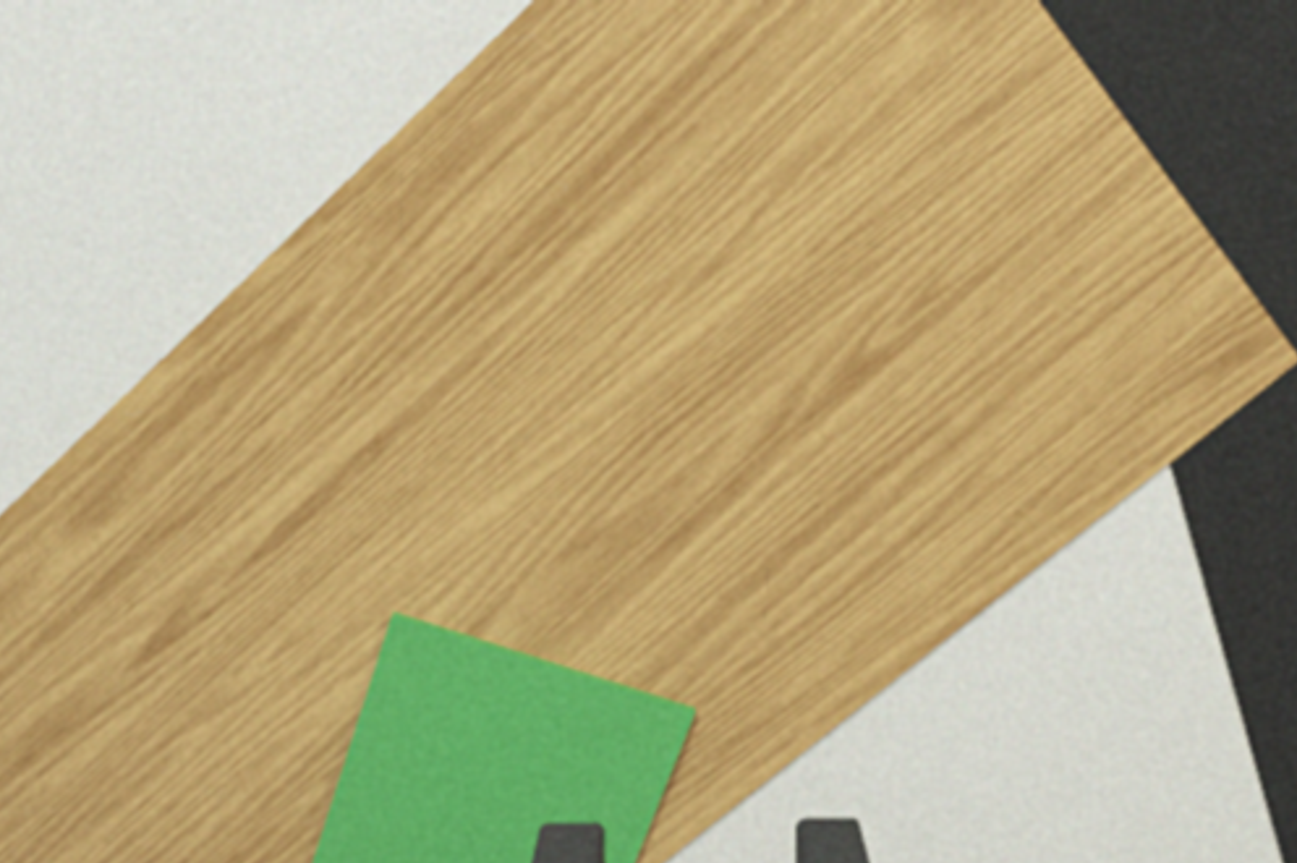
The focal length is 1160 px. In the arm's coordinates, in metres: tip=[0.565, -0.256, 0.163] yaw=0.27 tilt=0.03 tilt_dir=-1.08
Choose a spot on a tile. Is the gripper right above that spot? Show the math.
Tile: pixel (487, 772)
Going straight down, the gripper lands at: (690, 374)
Gap right in the picture: about -0.064 m
Gap up in the picture: about -0.126 m
Picture right, in the arm's axes = (cos(yaw), sin(yaw)) = (cos(0.27), sin(0.27)) = (0.964, 0.267)
Picture up, in the arm's axes = (-sin(yaw), cos(yaw)) = (-0.267, 0.964)
Move = gap right * picture right + gap up * picture up = -0.064 * (0.964, 0.267) + (-0.126) * (-0.267, 0.964) = (-0.028, -0.139) m
Target = tip + move = (0.565, -0.256) + (-0.028, -0.139) = (0.537, -0.395) m
Distance to move = sqrt((-0.028)^2 + (-0.139)^2) = 0.142 m
Lined up (within 0.02 m)? 0.142 >= 0.02, so no
